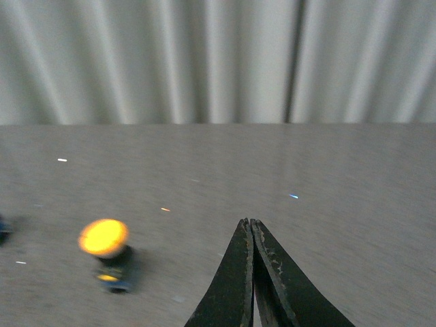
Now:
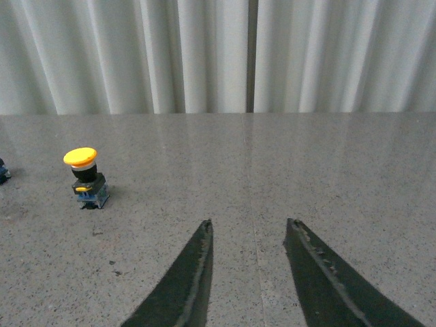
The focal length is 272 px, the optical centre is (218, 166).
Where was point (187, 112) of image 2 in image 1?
[214, 121]
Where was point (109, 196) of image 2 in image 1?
[139, 269]
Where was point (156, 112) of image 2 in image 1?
[177, 121]
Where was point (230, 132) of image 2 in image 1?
[271, 155]
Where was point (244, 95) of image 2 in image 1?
[282, 103]
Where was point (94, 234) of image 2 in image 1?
out of view
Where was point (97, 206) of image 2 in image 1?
[126, 290]
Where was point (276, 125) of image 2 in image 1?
[324, 144]
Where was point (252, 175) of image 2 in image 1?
[314, 231]
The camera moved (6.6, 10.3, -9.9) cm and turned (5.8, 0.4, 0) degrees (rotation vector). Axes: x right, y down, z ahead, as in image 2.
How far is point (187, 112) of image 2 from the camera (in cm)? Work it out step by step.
Same point in image 1: (214, 121)
Lens distortion: small
With the camera's turn undone = (214, 121) rotated by (-5.8, -0.4, 0) degrees = (212, 149)
Disparity in y = 149 - 112 = 37 px
Pixels from centre = 149 - 166 = -17 px
Depth = (focal length * move down - pixels from centre * move ahead) / disparity = (272 * 10.3 - (-17) * (-9.9)) / 37 = (2801.6 - 168.3) / 37 = 2633.3 / 37 = 71.2 cm
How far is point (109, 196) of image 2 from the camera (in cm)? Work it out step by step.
Same point in image 1: (139, 269)
Lens distortion: small
With the camera's turn undone = (139, 269) rotated by (-5.8, -0.4, 0) degrees = (133, 302)
Disparity in y = 302 - 196 = 106 px
Pixels from centre = 302 - 166 = 136 px
Depth = (focal length * move down - pixels from centre * move ahead) / disparity = (272 * 10.3 - 136 * (-9.9)) / 106 = (2801.6 - (-1346.4)) / 106 = 4148 / 106 = 39.1 cm
